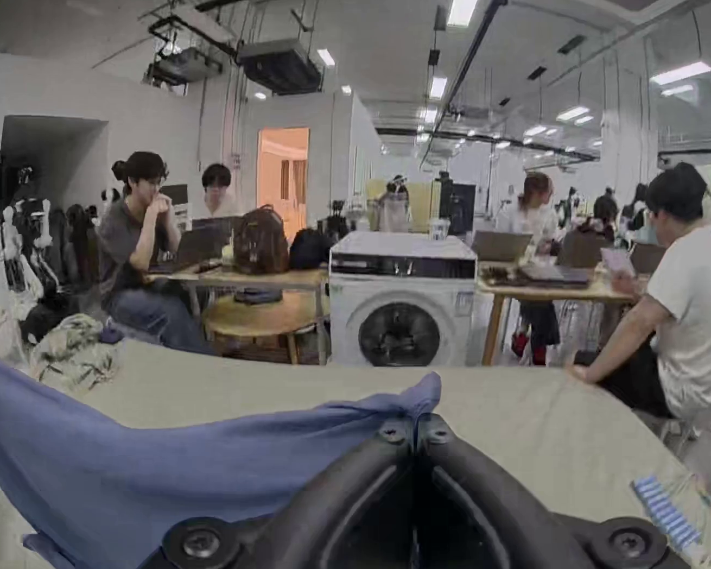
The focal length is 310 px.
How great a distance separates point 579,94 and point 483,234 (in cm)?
661.8

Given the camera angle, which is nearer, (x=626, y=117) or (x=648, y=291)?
(x=648, y=291)

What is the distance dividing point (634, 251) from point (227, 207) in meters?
2.66

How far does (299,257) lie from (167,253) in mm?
802

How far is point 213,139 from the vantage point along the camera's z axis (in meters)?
5.21

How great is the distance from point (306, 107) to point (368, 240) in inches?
206.78

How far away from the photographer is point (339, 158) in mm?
5709

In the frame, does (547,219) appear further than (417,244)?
Yes

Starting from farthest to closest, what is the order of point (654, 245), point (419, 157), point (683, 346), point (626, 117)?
point (419, 157) > point (626, 117) > point (654, 245) > point (683, 346)

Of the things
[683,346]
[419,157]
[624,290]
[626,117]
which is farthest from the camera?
[419,157]

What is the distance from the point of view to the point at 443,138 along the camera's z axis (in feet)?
22.61

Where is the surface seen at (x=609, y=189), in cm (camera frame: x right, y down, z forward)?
(394.1, -154.0, 356.8)

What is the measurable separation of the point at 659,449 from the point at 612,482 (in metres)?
0.20

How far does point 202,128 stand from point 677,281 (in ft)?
22.18

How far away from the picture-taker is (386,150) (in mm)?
7142

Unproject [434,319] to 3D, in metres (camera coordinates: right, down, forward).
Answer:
(0.318, 0.143, 1.217)

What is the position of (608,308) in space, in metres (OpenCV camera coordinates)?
(1.831, 0.182, 1.726)

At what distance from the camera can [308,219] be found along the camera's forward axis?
6.07 m

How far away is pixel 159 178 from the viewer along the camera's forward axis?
1328mm

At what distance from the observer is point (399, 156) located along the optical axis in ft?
23.47

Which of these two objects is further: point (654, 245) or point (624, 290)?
point (654, 245)

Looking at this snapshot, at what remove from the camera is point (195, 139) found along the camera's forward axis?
17.177ft

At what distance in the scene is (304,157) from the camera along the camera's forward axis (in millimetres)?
5797
